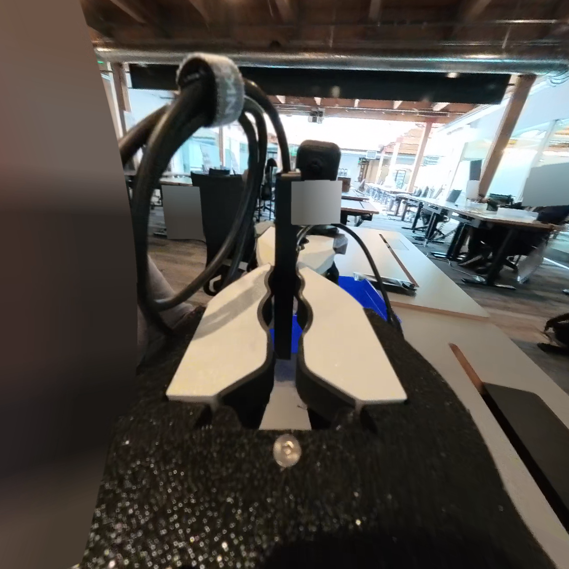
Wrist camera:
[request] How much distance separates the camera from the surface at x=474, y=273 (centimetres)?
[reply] approx. 324.6 cm
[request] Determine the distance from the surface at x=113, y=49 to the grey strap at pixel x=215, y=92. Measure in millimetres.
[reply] approx. 6622 mm
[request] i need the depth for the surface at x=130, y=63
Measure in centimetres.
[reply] approx. 482.3 cm
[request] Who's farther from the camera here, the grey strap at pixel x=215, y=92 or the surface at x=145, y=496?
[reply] the grey strap at pixel x=215, y=92
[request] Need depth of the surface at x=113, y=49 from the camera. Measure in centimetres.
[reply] approx. 425.6 cm
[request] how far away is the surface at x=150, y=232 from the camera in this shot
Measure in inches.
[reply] approx. 143.6 in
